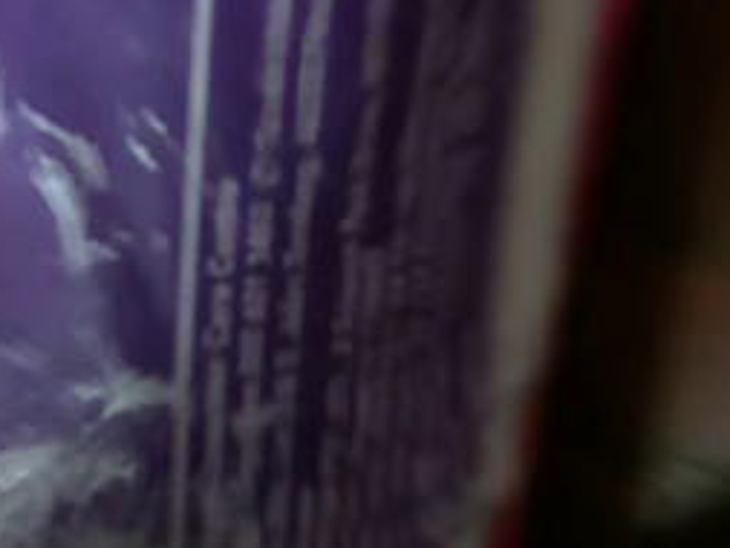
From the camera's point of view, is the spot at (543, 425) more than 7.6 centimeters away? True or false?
True.
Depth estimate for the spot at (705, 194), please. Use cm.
About 9.0 centimeters.
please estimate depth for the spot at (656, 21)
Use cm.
About 9.1 centimeters.
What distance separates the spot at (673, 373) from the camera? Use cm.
About 9.3 centimeters.
